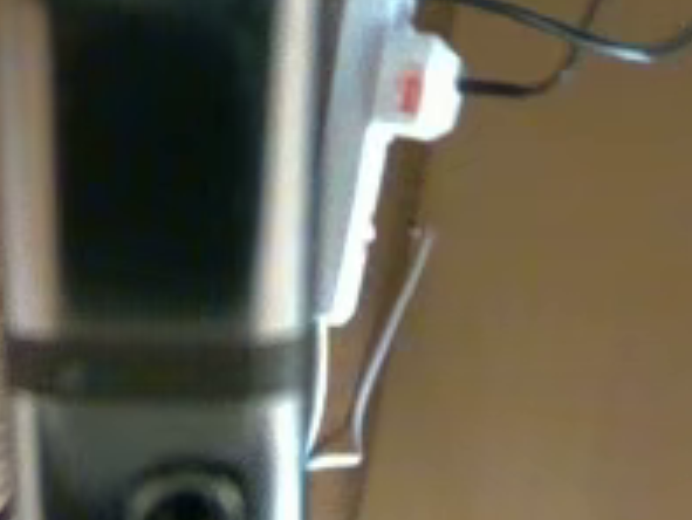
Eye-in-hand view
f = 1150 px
what's the real distance the point at (490, 303) to the point at (426, 469)
Say it as you would aloud. fifteen centimetres
Which is the more faraway one, the point at (490, 303) or the point at (194, 500)? the point at (490, 303)
Of the two, the point at (627, 444) and the point at (216, 131), which is closest to the camera? the point at (216, 131)
how far away is the point at (518, 363) from the camera in this shot
Say it as you would aloud. ninety-four centimetres
Tell me how far it is between the point at (518, 363) and the point at (591, 93). Say it as you would aloud. twenty-two centimetres
How far off is the point at (591, 93) from whoever took this picture? Say it as you would aloud. ninety-two centimetres
I want to know how far the point at (426, 469) is from the camera. Say it as you would aloud. ninety-six centimetres
How far apart are the point at (627, 444) and the point at (194, 500) in real space, point to point? Say it as you would aloud. ninety-one centimetres
